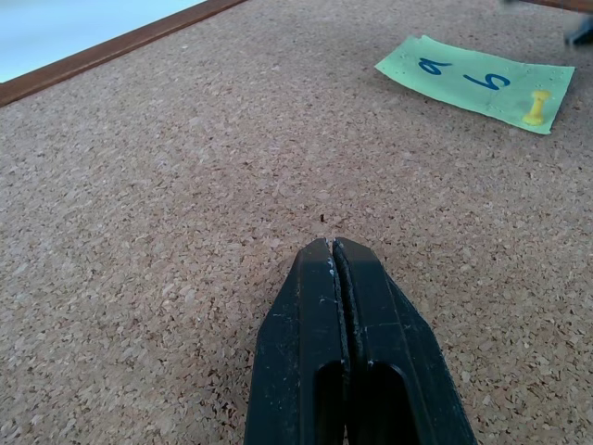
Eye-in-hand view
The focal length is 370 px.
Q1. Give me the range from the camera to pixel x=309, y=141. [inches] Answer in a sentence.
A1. The range from the camera to pixel x=309, y=141 is 5.8 inches.

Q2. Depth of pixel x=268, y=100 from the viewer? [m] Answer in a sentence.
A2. Pixel x=268, y=100 lies at roughly 0.167 meters from the camera.

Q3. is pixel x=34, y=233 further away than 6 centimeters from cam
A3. Yes.

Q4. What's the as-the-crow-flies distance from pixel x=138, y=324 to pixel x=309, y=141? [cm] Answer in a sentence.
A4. The 3D distance between pixel x=138, y=324 and pixel x=309, y=141 comes to 9.2 centimeters.

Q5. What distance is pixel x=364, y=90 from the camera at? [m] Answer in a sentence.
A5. From where the picture was taken, pixel x=364, y=90 is about 0.171 meters away.

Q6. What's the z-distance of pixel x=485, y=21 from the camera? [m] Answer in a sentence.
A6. The estimated depth of pixel x=485, y=21 from the camera is 0.216 meters.

